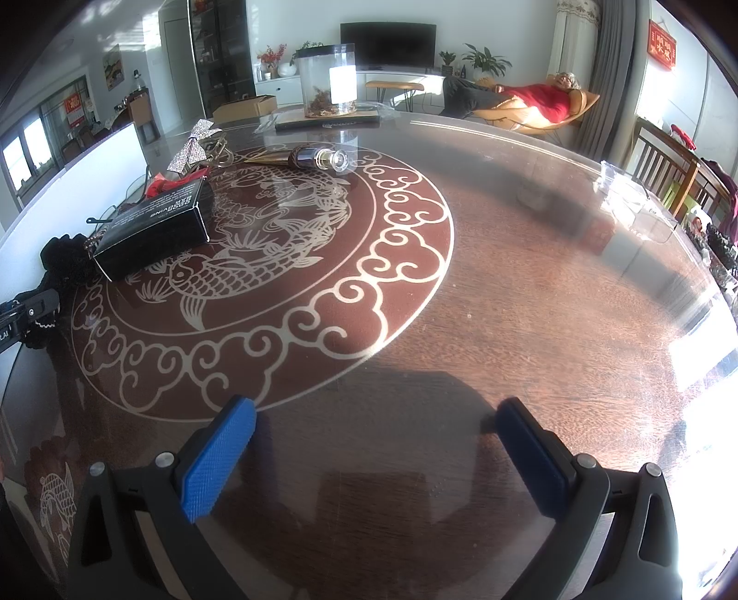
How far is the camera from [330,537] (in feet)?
0.27

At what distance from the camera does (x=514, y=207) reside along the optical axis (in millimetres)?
209

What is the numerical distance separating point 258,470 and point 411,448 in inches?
2.51

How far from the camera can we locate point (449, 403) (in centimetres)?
11.6

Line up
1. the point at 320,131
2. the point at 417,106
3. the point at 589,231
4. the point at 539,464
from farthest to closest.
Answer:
the point at 417,106, the point at 320,131, the point at 589,231, the point at 539,464

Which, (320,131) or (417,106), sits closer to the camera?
(320,131)

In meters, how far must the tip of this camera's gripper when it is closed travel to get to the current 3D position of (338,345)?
0.03

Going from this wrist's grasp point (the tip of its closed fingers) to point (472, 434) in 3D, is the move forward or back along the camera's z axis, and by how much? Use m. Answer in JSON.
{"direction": "back", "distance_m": 0.022}

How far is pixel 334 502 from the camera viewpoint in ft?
0.30

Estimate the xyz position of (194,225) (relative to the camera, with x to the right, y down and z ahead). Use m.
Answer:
(-0.127, -0.065, 0.164)

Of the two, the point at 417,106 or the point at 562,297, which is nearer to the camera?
the point at 562,297

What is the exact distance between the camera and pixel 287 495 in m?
0.09

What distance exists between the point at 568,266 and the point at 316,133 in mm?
340

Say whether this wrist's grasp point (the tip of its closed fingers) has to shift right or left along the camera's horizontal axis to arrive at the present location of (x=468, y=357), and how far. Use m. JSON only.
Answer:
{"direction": "right", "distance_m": 0.044}

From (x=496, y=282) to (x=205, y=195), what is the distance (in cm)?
21.7

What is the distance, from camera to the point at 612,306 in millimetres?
147

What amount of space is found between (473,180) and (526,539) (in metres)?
0.27

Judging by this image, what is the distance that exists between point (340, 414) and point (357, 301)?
0.06 metres

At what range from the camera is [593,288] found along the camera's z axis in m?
0.16

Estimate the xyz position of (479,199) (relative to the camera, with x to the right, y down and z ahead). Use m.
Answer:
(0.090, -0.100, 0.214)

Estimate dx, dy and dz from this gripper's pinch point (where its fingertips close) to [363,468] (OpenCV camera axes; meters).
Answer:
(-0.005, 0.022, -0.029)

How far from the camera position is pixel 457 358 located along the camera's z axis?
12.8 cm

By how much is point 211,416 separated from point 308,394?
0.160 feet

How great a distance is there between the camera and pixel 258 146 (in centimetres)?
30.6

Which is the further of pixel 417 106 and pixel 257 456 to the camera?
pixel 417 106

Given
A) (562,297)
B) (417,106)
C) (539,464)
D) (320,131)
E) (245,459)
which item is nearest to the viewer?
(539,464)

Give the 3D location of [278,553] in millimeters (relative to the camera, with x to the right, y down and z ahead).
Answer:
(-37, 91, 77)
